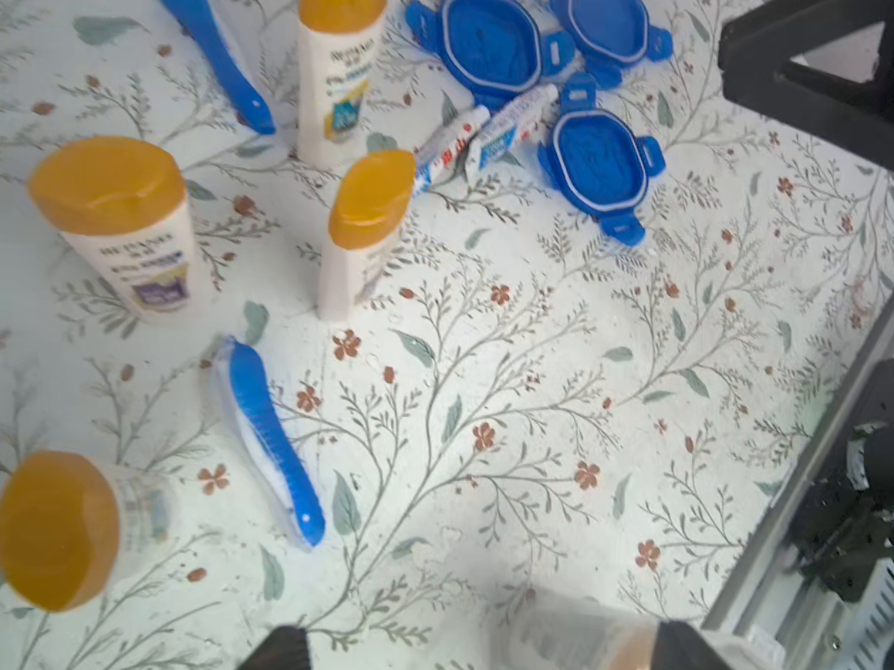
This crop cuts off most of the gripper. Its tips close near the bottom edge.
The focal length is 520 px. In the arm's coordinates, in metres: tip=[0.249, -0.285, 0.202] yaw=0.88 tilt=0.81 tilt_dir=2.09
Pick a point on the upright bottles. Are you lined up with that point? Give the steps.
Upright bottles: pixel (119, 220)
Where the gripper would land if it went straight down: (368, 560)
Offset right in the image ≈ -0.101 m
Offset up in the image ≈ 0.113 m
Image right, in the arm's axes = (cos(yaw), sin(yaw)) = (cos(0.88), sin(0.88)) = (0.637, 0.771)
Image up, in the arm's axes = (-sin(yaw), cos(yaw)) = (-0.771, 0.637)
Move = offset right × image right + offset up × image up = -0.101 × (0.637, 0.771) + 0.113 × (-0.771, 0.637) = (-0.151, -0.006) m
Goal = tip + move = (0.249, -0.285) + (-0.151, -0.006) = (0.098, -0.291) m
Length of the move = √((-0.151)² + (-0.006)²) = 0.151 m
Lined up (within 0.02 m)? 0.151 ≥ 0.02, so no
